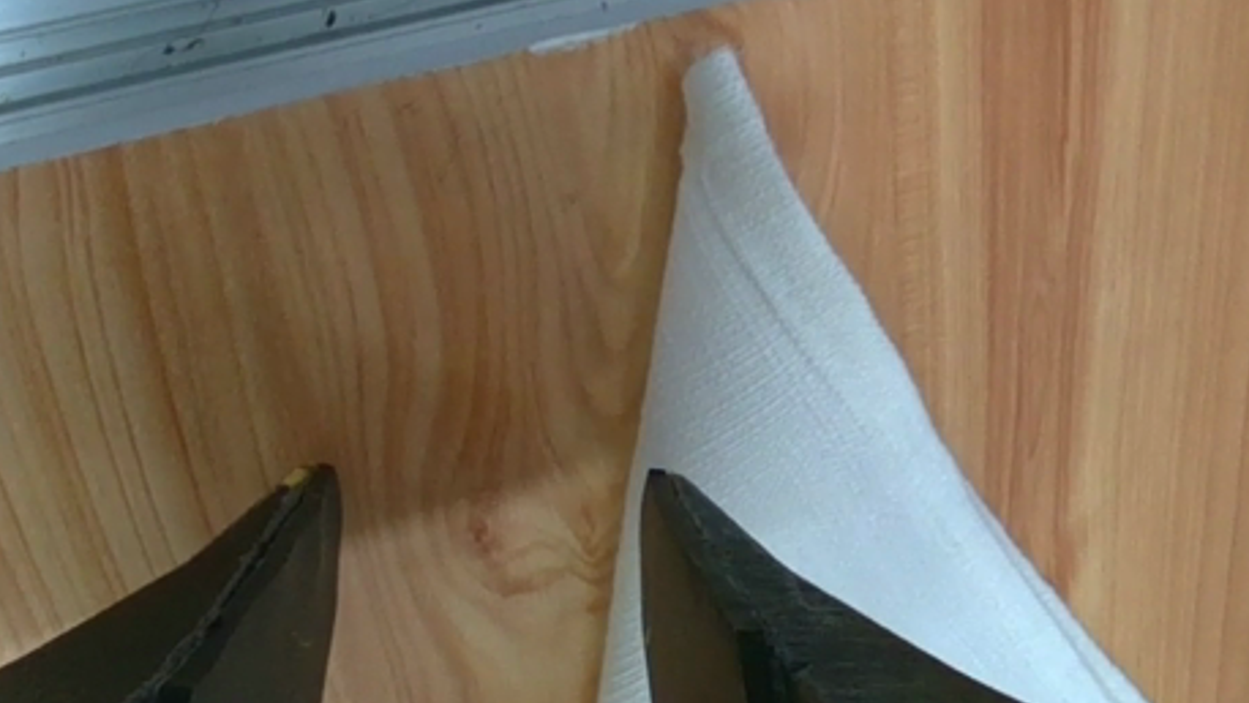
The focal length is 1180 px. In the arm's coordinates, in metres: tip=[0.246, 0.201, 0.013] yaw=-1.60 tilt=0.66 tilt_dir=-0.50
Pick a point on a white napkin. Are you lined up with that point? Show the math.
White napkin: pixel (778, 418)
Where the gripper would land if lowered straight down: (461, 467)
Offset right in the picture: about 0.045 m
Offset up in the picture: about 0.004 m
Picture right, in the arm's axes = (cos(yaw), sin(yaw)) = (cos(-1.60), sin(-1.60)) = (-0.029, -1.000)
Picture up, in the arm's axes = (-sin(yaw), cos(yaw)) = (1.000, -0.029)
Move = offset right * picture right + offset up * picture up = 0.045 * (-0.029, -1.000) + 0.004 * (1.000, -0.029) = (0.003, -0.045) m
Target = tip + move = (0.246, 0.201) + (0.003, -0.045) = (0.249, 0.156) m
Distance to move = sqrt(0.003^2 + (-0.045)^2) = 0.045 m
Lined up (within 0.02 m)? 0.045 >= 0.02, so no
